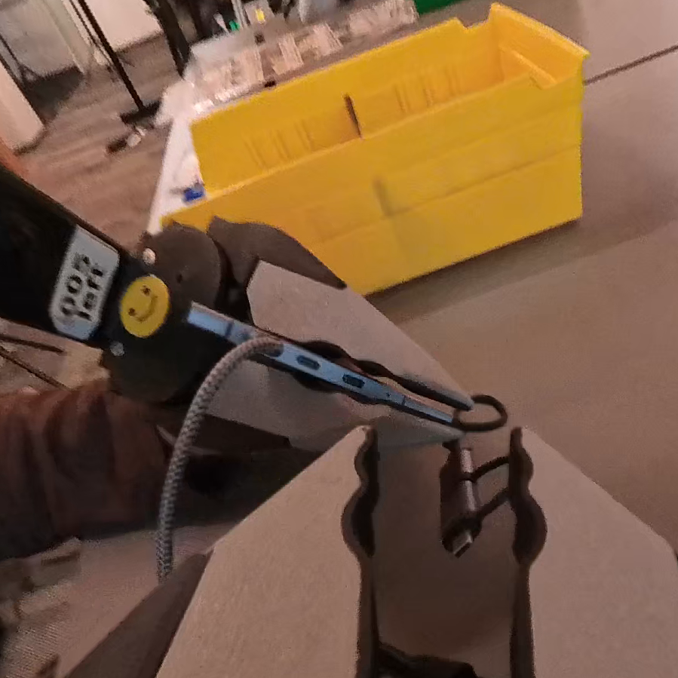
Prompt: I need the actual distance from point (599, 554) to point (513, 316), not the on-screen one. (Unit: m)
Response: 0.320 m.

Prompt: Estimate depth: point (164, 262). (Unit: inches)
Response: 11.1 in.

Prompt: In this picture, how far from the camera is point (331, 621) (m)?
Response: 0.076 m.

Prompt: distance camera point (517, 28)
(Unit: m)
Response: 0.517 m.

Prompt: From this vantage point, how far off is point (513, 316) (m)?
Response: 0.392 m.

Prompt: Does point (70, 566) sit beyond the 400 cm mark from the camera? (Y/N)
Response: N.

